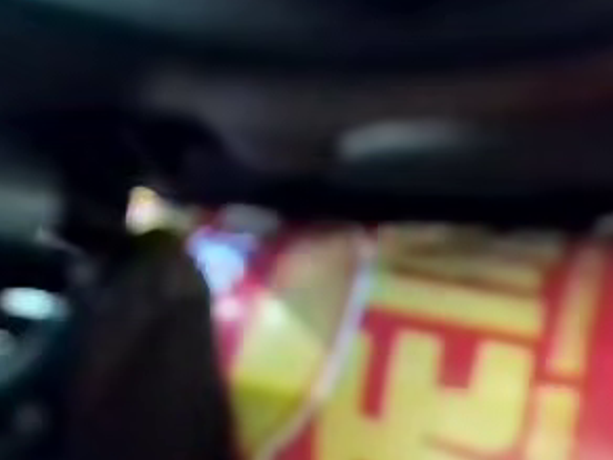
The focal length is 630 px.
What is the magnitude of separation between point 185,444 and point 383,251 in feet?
0.115

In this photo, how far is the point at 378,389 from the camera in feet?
0.258

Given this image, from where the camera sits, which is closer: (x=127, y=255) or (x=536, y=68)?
(x=536, y=68)

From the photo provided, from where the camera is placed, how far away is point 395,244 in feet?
0.281

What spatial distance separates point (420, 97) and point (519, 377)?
0.119 feet

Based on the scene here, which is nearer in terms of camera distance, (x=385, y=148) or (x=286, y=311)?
(x=385, y=148)

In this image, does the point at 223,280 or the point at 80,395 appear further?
the point at 223,280

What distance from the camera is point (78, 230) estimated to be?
7.1 cm

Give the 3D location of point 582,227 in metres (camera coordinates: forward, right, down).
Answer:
(0.080, 0.036, -0.001)

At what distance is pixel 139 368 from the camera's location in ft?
0.241

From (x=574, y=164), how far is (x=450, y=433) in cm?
3.5

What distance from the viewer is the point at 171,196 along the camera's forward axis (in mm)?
80

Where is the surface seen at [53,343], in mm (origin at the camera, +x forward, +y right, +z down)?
(67, -24, 11)

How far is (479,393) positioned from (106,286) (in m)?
0.043

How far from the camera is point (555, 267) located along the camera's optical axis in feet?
0.254

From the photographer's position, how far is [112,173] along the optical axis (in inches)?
2.83

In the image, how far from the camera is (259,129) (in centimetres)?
6.4

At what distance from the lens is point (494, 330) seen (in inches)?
2.97

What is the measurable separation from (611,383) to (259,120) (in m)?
0.049

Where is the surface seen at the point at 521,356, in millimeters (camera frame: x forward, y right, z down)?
(73, 26, 15)

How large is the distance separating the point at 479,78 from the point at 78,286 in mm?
44
